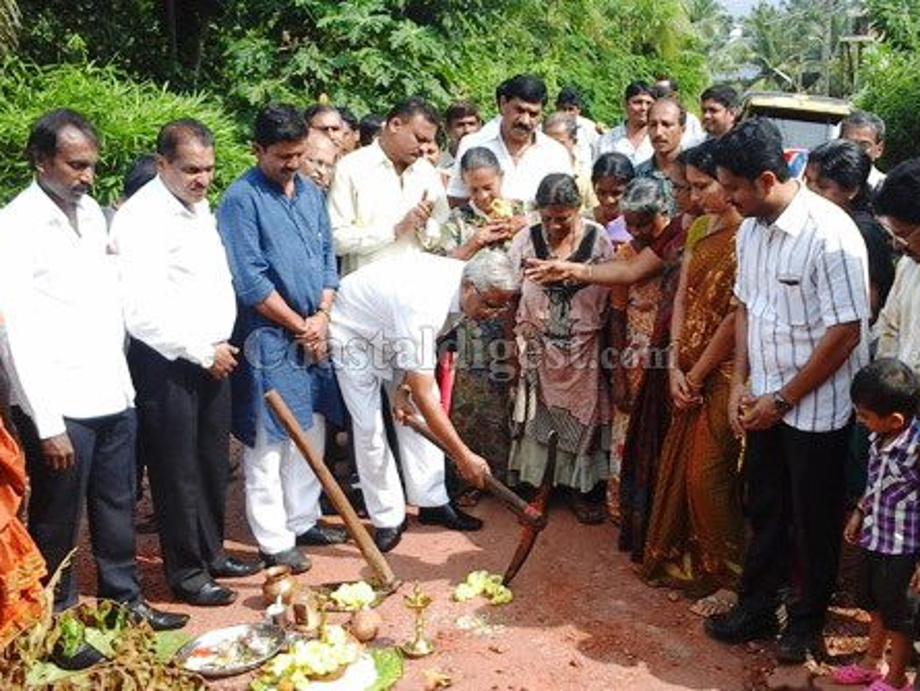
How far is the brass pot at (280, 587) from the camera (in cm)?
421.7
